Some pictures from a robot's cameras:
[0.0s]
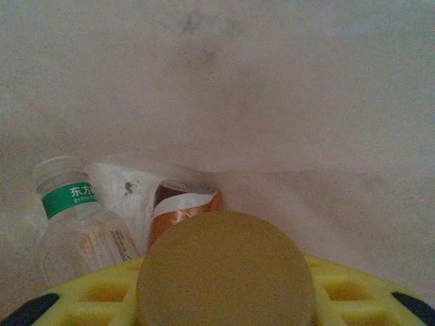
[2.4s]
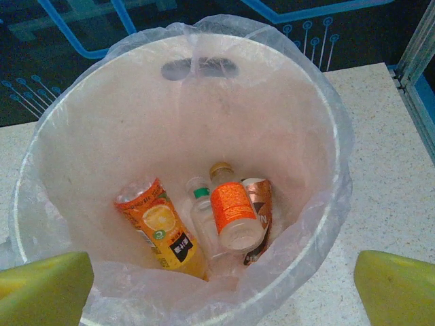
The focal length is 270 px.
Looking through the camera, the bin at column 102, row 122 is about twenty-nine centimetres away.
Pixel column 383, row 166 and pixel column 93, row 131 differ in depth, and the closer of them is pixel column 93, row 131.
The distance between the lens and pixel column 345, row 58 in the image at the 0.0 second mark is thirty-six centimetres.
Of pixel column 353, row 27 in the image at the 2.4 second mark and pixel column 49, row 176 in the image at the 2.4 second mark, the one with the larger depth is pixel column 353, row 27 in the image at the 2.4 second mark.
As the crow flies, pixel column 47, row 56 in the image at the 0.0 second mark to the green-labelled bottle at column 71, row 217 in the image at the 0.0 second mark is sixteen centimetres.
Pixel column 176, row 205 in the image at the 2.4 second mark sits forty-nine centimetres from the camera.
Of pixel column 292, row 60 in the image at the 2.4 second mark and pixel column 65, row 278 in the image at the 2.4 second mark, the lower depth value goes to pixel column 65, row 278 in the image at the 2.4 second mark.
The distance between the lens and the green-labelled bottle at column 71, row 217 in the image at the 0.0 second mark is twenty-one centimetres.
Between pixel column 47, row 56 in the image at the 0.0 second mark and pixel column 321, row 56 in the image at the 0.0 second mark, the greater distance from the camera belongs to pixel column 321, row 56 in the image at the 0.0 second mark.
